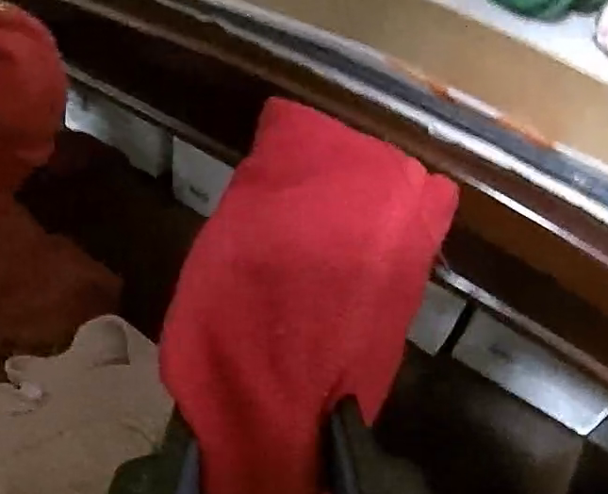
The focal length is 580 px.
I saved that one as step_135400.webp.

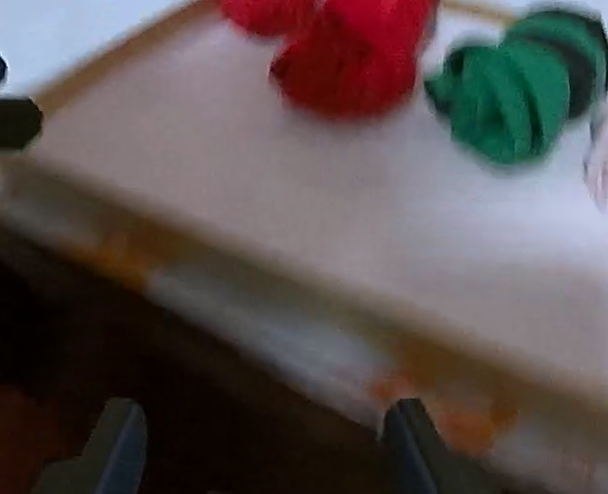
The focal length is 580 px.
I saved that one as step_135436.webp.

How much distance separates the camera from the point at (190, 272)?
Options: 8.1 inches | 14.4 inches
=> 8.1 inches
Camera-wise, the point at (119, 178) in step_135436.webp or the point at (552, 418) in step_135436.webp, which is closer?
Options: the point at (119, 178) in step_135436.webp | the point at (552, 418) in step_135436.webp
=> the point at (552, 418) in step_135436.webp
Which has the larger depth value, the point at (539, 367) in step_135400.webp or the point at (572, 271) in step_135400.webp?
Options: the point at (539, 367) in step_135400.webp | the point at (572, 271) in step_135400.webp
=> the point at (539, 367) in step_135400.webp
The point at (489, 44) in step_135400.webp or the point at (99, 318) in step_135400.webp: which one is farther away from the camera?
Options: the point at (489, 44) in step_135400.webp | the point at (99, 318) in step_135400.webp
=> the point at (99, 318) in step_135400.webp
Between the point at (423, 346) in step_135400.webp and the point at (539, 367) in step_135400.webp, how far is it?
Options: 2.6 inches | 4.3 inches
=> 2.6 inches
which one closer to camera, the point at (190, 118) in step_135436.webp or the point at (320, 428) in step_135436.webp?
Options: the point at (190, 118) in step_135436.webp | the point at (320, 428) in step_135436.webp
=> the point at (320, 428) in step_135436.webp
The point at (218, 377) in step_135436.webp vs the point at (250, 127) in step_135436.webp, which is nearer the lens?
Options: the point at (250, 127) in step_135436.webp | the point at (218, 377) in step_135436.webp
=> the point at (218, 377) in step_135436.webp
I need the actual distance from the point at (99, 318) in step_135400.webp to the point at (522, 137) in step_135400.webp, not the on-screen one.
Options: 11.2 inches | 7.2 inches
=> 7.2 inches
